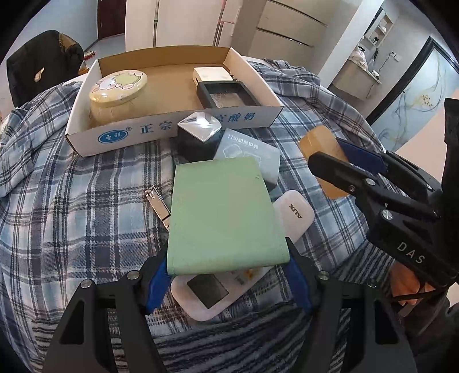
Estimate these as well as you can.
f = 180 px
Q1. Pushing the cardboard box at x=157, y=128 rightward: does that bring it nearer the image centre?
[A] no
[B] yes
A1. [B]

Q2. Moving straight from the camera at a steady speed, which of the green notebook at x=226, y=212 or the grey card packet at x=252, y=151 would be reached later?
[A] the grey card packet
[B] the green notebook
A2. [A]

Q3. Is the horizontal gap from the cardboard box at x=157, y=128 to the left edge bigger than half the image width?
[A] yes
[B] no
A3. [B]

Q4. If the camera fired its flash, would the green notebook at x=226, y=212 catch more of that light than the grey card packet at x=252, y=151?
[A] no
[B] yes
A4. [B]

